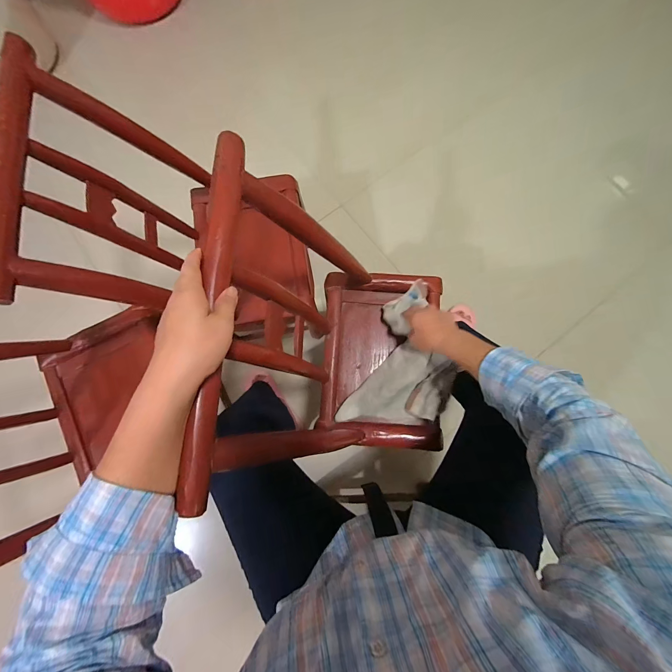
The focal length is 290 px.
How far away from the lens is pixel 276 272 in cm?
69.0

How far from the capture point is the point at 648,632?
0.474ft

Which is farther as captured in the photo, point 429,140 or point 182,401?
point 429,140

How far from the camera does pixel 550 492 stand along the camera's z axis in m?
0.268

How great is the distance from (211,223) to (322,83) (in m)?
1.251

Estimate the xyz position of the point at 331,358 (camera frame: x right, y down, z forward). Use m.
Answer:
(-0.011, 0.048, 0.631)

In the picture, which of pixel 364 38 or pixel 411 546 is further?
pixel 364 38

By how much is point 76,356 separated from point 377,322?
0.657 metres

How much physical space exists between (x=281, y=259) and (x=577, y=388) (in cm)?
58.7

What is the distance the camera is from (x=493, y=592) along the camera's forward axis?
20.1cm

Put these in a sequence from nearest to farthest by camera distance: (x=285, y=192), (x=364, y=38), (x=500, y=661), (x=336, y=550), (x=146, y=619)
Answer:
1. (x=500, y=661)
2. (x=146, y=619)
3. (x=336, y=550)
4. (x=285, y=192)
5. (x=364, y=38)

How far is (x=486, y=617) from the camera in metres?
0.184

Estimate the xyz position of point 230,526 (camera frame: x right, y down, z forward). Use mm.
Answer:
(-163, 294, 454)

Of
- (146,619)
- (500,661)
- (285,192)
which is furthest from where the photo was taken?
(285,192)

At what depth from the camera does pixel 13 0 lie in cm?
105.4

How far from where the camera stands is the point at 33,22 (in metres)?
1.120

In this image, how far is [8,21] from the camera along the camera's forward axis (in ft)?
3.463

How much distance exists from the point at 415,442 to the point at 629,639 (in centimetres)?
45.0

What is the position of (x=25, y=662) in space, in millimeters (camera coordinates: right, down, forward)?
(-202, 212, 191)

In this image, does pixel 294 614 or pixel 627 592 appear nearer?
pixel 627 592

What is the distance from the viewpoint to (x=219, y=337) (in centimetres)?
27.9

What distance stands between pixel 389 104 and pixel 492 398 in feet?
4.244

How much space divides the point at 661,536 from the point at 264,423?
55.4 centimetres
